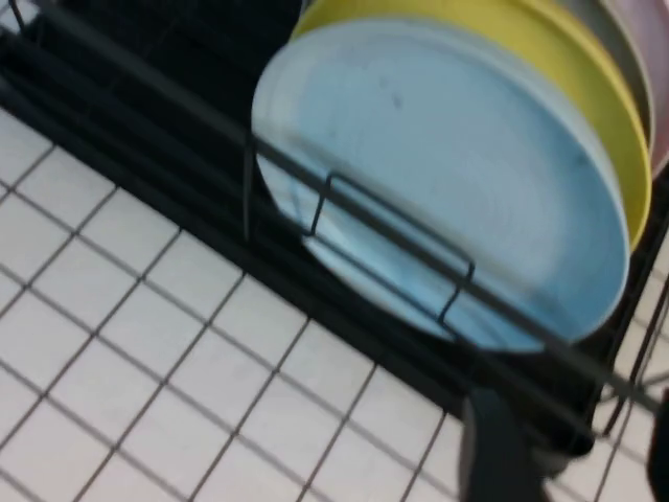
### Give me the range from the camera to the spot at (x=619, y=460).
Approximately 0.401 m.

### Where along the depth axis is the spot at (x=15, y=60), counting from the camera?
0.436 m.

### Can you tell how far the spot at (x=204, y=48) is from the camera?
0.452 m from the camera.

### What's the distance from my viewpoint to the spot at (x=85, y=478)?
Roughly 0.352 m.

